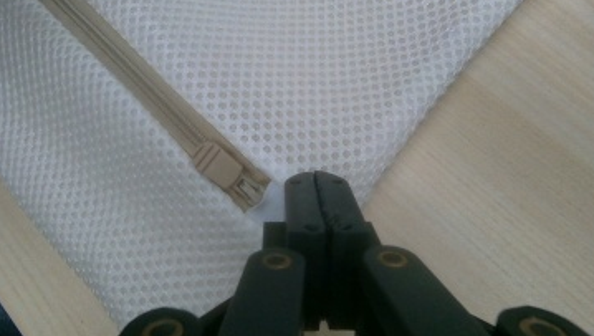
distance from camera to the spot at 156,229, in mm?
about 129 mm
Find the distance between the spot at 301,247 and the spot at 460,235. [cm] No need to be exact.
about 8 cm
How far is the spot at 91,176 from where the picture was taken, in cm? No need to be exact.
about 14 cm
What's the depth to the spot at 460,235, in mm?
about 130 mm
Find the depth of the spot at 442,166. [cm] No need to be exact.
about 14 cm
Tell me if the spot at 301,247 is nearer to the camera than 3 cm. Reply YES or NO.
NO
